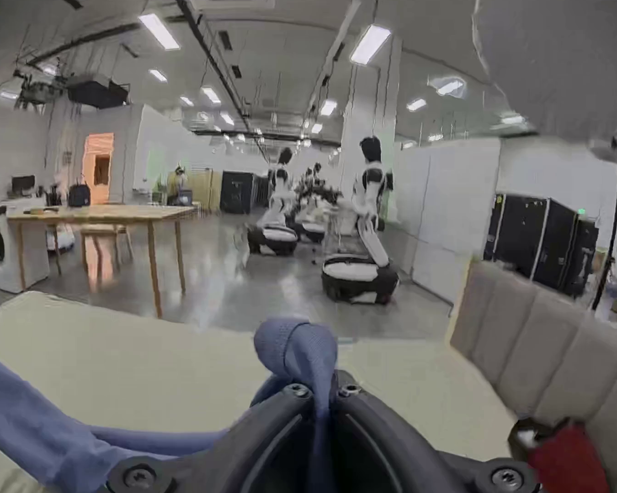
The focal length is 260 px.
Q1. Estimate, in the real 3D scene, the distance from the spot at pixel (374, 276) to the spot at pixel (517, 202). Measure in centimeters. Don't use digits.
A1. two hundred eighty-two centimetres

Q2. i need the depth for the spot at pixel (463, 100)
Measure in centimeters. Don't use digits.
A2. six hundred thirty-six centimetres

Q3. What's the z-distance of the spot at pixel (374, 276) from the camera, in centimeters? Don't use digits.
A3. two hundred nineteen centimetres

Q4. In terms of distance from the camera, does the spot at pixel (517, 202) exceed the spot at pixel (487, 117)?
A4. no

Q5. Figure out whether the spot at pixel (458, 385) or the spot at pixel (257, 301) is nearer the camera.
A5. the spot at pixel (458, 385)

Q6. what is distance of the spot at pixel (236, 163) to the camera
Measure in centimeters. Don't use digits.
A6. seven hundred sixty-seven centimetres

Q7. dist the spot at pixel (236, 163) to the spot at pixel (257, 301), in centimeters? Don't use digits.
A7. six hundred fifty-five centimetres

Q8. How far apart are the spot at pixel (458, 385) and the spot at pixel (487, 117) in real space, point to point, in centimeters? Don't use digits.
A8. nine hundred sixteen centimetres

